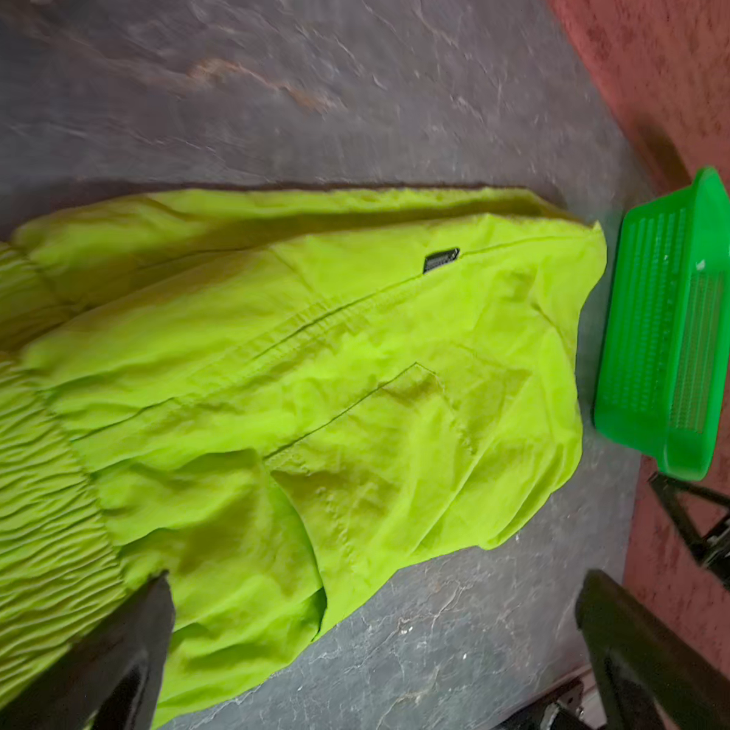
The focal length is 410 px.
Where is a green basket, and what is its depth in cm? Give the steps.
Pixel: (674, 285)
Opposite edges: (650, 455), (690, 186)
Size in pixels = sqrt((690 - 650)^2 + (455 - 186)^2) = 272 px
Physical size ≈ 31.6 cm
Depth = focal length * physical size / size in pixels = 410 * 31.6 / 272 = 47.6 cm
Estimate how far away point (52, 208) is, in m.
0.182
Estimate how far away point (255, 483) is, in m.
0.215
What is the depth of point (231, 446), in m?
0.211
